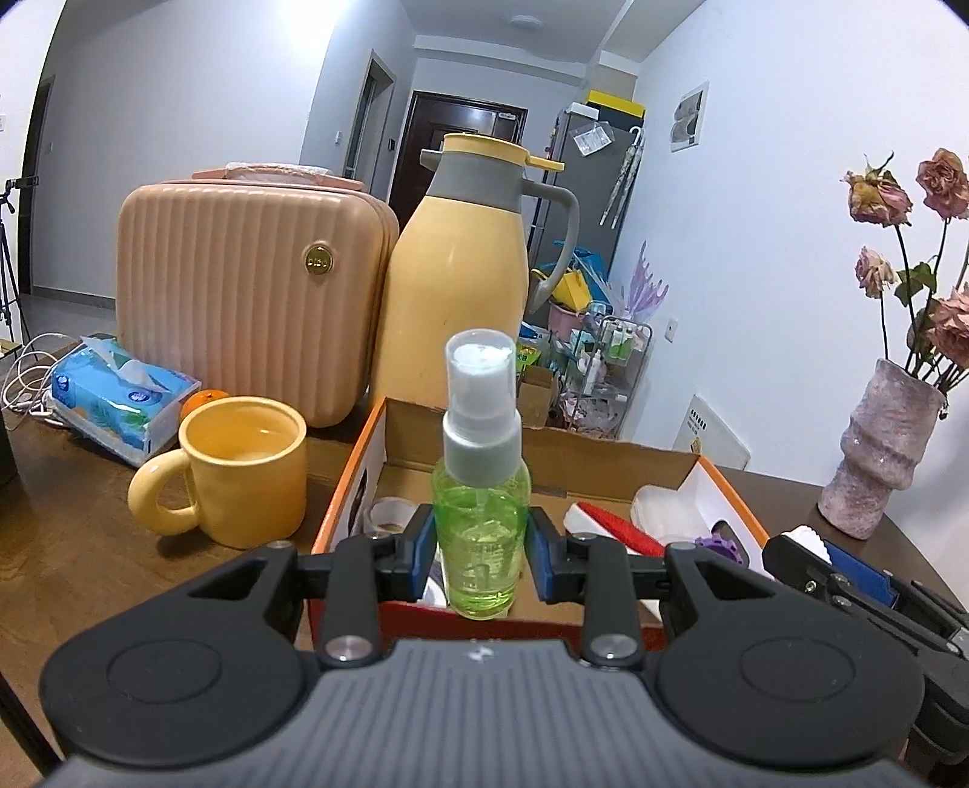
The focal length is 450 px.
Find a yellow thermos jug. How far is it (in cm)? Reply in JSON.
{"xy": [459, 261], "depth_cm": 37.4}
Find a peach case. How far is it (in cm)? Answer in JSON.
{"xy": [220, 296], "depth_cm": 36.8}
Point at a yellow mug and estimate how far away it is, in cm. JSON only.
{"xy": [260, 485], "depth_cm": 26.6}
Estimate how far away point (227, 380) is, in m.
0.405
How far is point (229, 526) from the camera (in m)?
0.270
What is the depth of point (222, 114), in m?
1.992
